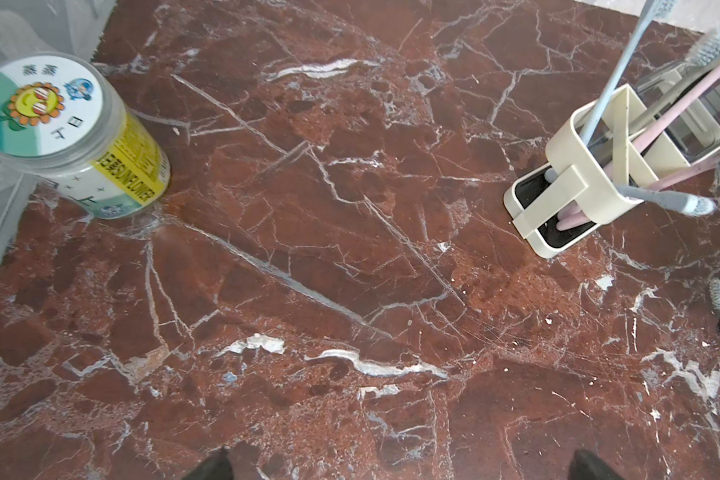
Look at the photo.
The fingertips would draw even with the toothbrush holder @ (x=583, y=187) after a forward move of 19.6 cm.
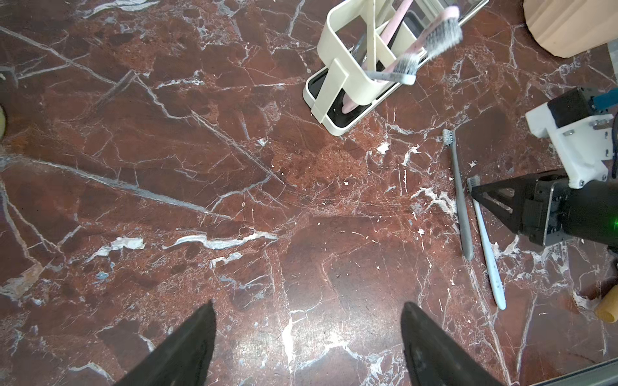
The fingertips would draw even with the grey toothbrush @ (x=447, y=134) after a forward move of 27.6 cm.
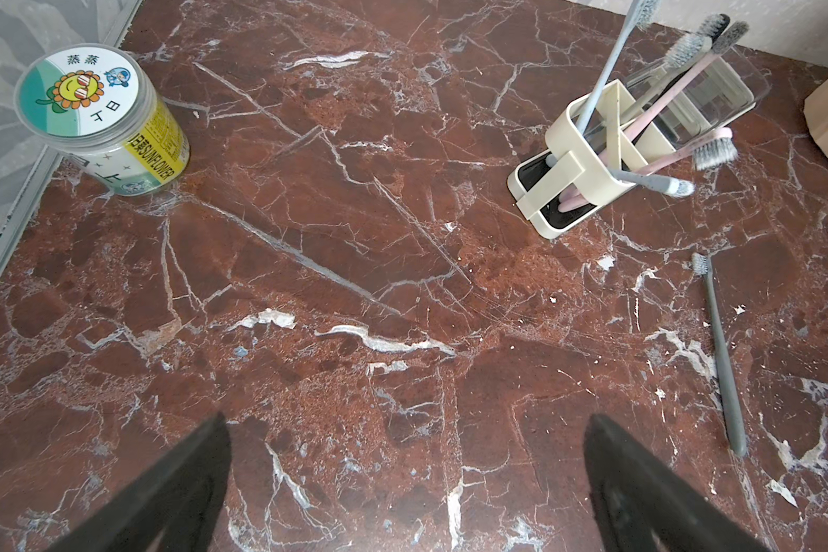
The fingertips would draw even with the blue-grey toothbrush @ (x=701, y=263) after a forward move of 27.1 cm.
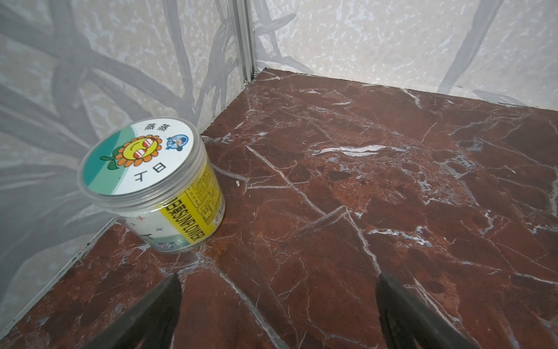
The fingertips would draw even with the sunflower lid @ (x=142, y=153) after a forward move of 7.1 cm.
